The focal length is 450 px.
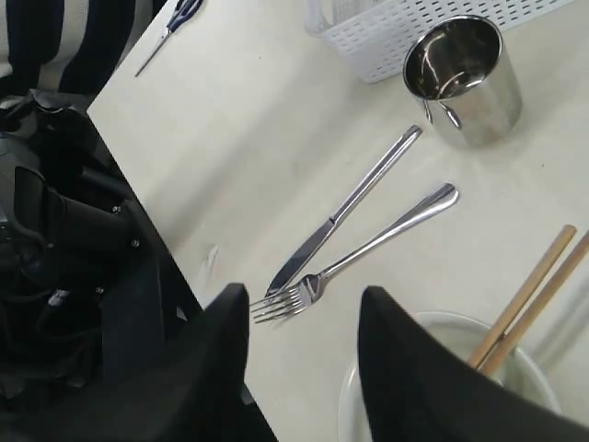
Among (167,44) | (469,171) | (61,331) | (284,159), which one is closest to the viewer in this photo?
(469,171)

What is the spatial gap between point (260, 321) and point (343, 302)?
88 mm

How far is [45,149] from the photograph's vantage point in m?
1.336

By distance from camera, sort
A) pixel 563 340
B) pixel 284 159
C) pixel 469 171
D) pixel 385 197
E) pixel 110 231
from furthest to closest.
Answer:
pixel 110 231, pixel 284 159, pixel 385 197, pixel 469 171, pixel 563 340

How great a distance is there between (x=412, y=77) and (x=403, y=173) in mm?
91

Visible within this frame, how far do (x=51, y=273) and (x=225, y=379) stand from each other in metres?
0.474

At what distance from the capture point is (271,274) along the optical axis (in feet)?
1.424

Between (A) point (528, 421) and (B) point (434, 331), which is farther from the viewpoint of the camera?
(B) point (434, 331)

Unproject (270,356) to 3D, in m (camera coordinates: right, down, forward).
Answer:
(-0.021, 0.136, 0.402)

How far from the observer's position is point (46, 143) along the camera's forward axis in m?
1.364

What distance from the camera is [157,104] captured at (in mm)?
671

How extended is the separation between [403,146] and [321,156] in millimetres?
86

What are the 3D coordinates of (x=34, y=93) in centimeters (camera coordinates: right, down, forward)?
(-74.1, -31.3, 130.9)

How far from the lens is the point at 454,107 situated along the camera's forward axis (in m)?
0.313

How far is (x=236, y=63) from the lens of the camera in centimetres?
59.6

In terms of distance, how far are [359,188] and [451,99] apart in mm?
128

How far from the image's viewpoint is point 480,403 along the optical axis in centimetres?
6.6

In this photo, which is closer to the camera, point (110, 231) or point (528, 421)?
point (528, 421)

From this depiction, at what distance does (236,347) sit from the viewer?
3.87 inches

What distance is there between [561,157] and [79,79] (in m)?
1.327

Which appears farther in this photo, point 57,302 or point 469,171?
point 57,302

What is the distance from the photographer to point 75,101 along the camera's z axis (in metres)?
1.413

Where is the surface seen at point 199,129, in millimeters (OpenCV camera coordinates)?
(-123, -95, 589)
